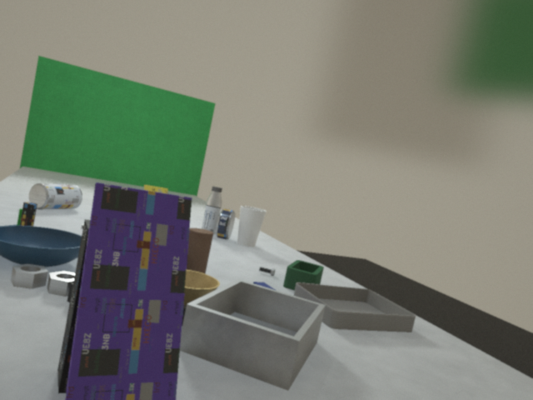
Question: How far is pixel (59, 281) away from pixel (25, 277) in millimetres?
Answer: 45 mm

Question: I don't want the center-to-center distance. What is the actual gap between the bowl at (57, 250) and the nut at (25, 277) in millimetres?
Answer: 21 mm

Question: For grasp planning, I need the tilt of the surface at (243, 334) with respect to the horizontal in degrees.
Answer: 90 degrees

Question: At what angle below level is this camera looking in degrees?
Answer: 4 degrees

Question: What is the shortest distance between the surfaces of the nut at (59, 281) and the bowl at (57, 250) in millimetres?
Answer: 46 mm

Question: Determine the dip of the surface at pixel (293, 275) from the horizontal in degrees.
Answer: 90 degrees

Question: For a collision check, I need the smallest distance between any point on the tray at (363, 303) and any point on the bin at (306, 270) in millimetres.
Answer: 23 mm

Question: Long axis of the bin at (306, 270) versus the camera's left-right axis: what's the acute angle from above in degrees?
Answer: 73 degrees

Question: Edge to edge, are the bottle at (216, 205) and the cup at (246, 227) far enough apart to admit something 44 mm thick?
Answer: yes

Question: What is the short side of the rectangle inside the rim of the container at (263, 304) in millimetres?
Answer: 115 mm

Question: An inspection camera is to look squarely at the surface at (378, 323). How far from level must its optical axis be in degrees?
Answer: 0 degrees

